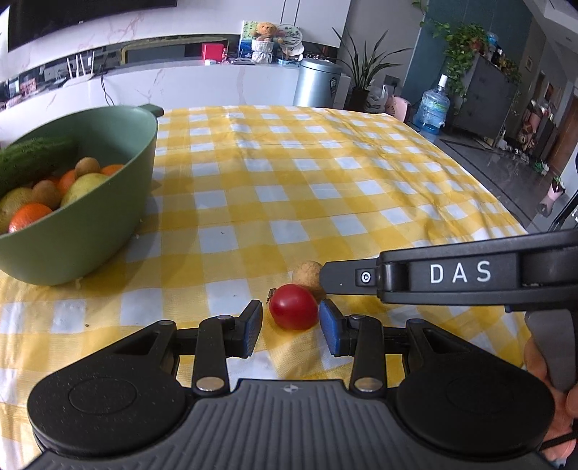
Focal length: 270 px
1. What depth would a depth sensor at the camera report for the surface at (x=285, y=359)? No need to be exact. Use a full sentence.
The distance from the camera to the surface at (x=285, y=359) is 15 centimeters.
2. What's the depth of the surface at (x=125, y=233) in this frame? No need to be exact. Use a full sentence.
The camera is separated from the surface at (x=125, y=233) by 17 centimeters.
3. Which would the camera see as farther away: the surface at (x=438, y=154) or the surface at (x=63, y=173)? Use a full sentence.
Of the surface at (x=438, y=154) and the surface at (x=63, y=173), the camera is farther from the surface at (x=438, y=154).
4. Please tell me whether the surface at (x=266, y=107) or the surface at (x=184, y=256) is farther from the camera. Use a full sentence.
Of the surface at (x=266, y=107) and the surface at (x=184, y=256), the more remote from the camera is the surface at (x=266, y=107).
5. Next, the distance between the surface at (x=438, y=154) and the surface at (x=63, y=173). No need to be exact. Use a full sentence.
Going straight from the surface at (x=438, y=154) to the surface at (x=63, y=173) covers 63 centimeters.
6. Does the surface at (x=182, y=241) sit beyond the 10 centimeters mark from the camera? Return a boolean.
True
